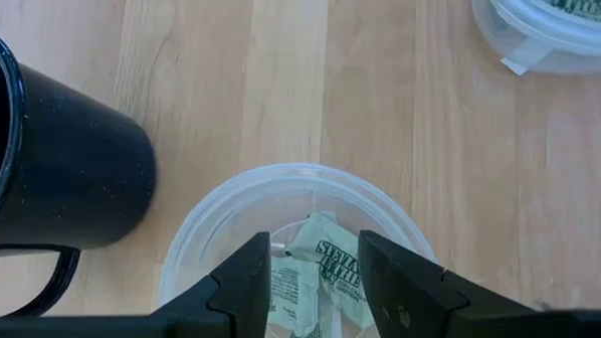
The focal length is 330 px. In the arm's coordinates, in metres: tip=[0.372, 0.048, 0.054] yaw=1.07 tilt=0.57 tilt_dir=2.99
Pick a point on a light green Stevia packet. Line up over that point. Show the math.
Light green Stevia packet: pixel (325, 244)
Spot straight below the gripper: (326, 243)
Error right in the image ≈ -0.001 m
Error up in the image ≈ 0.000 m
Image right, in the arm's axes = (cos(yaw), sin(yaw)) = (cos(1.07), sin(1.07)) = (0.480, 0.877)
Image up, in the arm's axes = (-sin(yaw), cos(yaw)) = (-0.877, 0.480)
Move = error right * image right + error up * image up = -0.001 * (0.480, 0.877) + 0.000 * (-0.877, 0.480) = (0.000, -0.001) m
Goal = tip + move = (0.372, 0.048) + (0.000, -0.001) = (0.372, 0.047) m
Length of the move = sqrt(0.000^2 + (-0.001)^2) = 0.001 m
Lined up before the move (within 0.02 m)? 0.001 < 0.02, so yes
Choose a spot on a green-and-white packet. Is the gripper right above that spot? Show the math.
Green-and-white packet: pixel (293, 273)
Spot straight below the gripper: (326, 243)
Error right in the image ≈ -0.015 m
Error up in the image ≈ -0.014 m
Image right, in the arm's axes = (cos(yaw), sin(yaw)) = (cos(1.07), sin(1.07)) = (0.480, 0.877)
Image up, in the arm's axes = (-sin(yaw), cos(yaw)) = (-0.877, 0.480)
Move = error right * image right + error up * image up = -0.015 * (0.480, 0.877) + (-0.014) * (-0.877, 0.480) = (0.005, -0.020) m
Goal = tip + move = (0.372, 0.048) + (0.005, -0.020) = (0.377, 0.028) m
Length of the move = sqrt(0.005^2 + (-0.020)^2) = 0.021 m
Lined up (within 0.02 m)? 0.021 >= 0.02, so no
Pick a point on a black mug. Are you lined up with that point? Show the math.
Black mug: pixel (56, 176)
Spot straight below the gripper: (326, 243)
Error right in the image ≈ -0.104 m
Error up in the image ≈ 0.026 m
Image right, in the arm's axes = (cos(yaw), sin(yaw)) = (cos(1.07), sin(1.07)) = (0.480, 0.877)
Image up, in the arm's axes = (-sin(yaw), cos(yaw)) = (-0.877, 0.480)
Move = error right * image right + error up * image up = -0.104 * (0.480, 0.877) + 0.026 * (-0.877, 0.480) = (-0.073, -0.079) m
Goal = tip + move = (0.372, 0.048) + (-0.073, -0.079) = (0.299, -0.031) m
Length of the move = sqrt((-0.073)^2 + (-0.079)^2) = 0.108 m
Lined up (within 0.02 m)? 0.108 >= 0.02, so no
